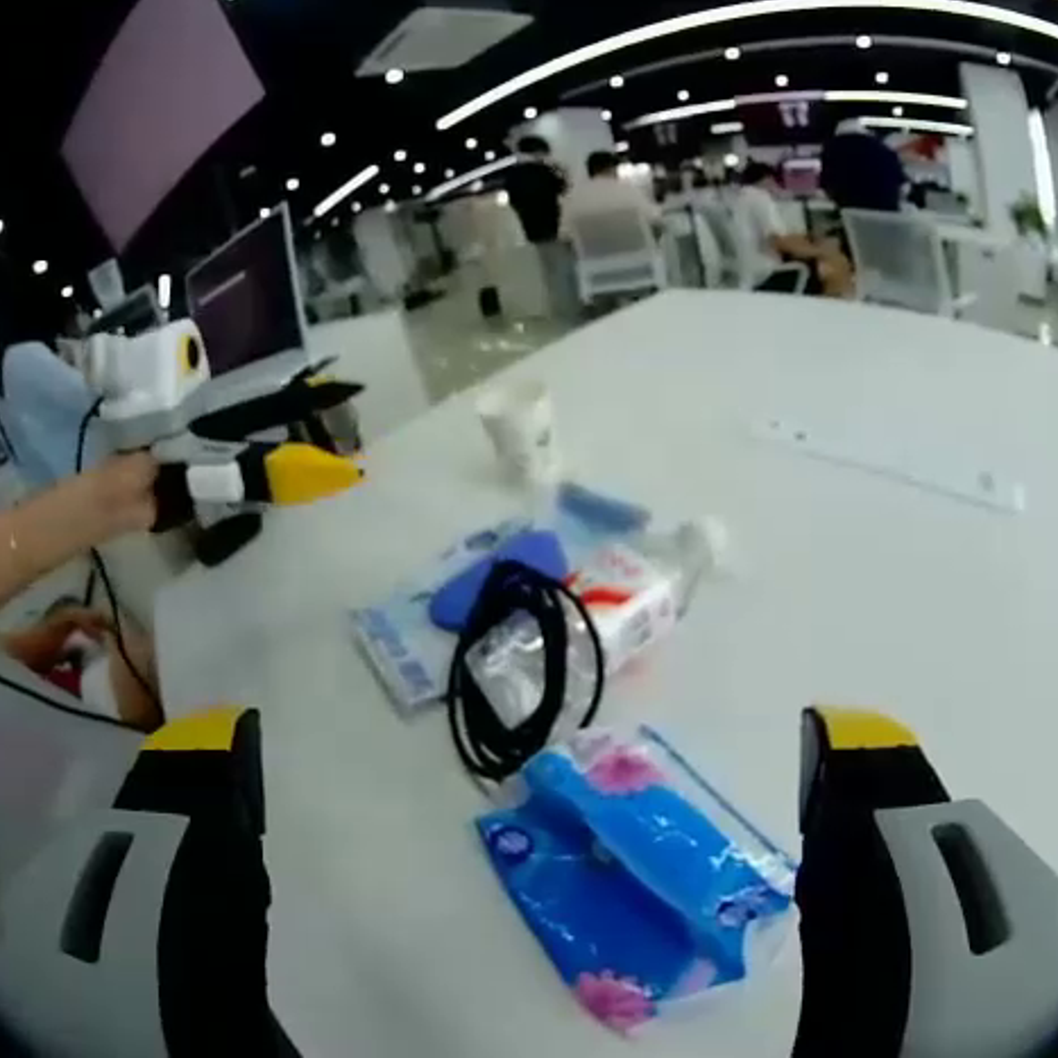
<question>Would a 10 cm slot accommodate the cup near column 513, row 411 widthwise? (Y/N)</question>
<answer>Y</answer>
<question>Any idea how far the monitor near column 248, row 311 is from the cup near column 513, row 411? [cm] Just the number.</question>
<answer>51.8</answer>
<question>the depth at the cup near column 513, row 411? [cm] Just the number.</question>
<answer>41.1</answer>
